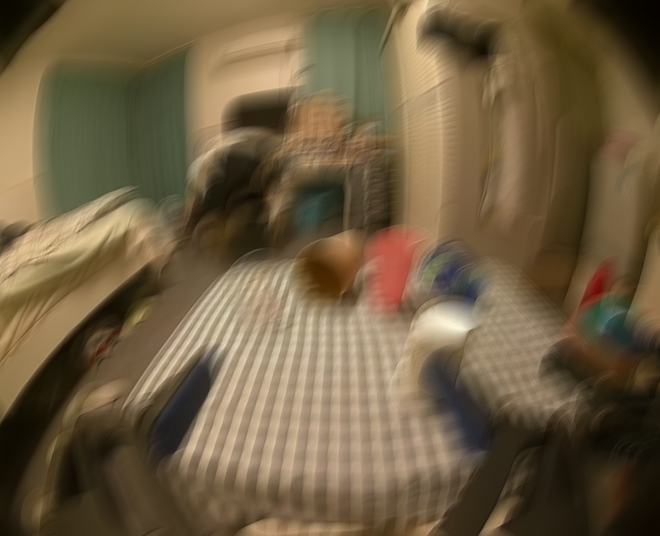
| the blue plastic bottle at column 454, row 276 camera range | 314 mm |
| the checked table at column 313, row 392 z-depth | 233 mm |
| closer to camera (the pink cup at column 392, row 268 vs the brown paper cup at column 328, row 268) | the pink cup |
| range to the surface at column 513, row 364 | 225 mm |
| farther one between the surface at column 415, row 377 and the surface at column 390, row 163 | the surface at column 390, row 163 |
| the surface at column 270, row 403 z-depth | 222 mm |
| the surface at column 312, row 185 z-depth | 2454 mm |
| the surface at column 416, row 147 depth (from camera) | 1544 mm |
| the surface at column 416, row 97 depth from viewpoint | 1350 mm |
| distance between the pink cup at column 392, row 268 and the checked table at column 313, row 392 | 185 mm |
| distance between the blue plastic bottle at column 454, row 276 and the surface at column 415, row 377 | 175 mm |
